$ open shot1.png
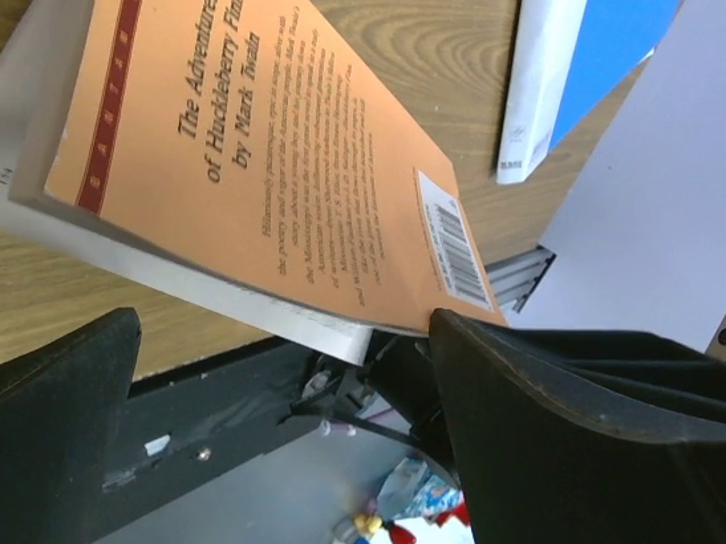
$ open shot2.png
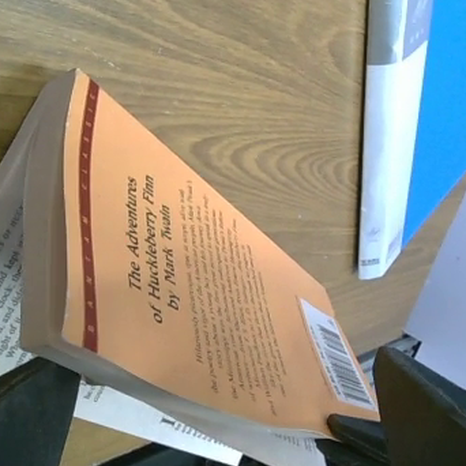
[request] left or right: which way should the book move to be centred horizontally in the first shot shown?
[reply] Right
